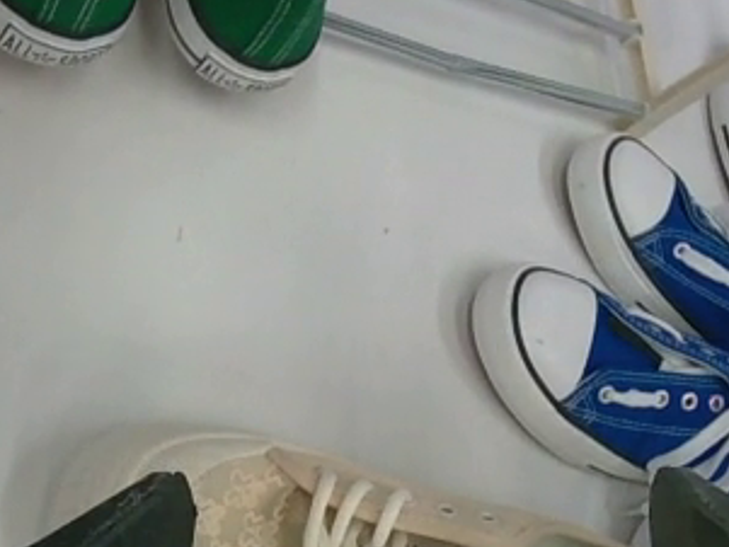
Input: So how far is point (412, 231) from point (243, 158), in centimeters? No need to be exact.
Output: 10 cm
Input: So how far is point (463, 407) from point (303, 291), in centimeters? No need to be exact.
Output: 10 cm
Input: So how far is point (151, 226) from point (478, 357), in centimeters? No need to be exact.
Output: 18 cm
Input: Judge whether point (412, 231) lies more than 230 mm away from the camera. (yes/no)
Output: yes
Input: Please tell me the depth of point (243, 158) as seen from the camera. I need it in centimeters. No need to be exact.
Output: 45 cm
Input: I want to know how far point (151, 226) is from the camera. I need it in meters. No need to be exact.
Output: 0.41 m
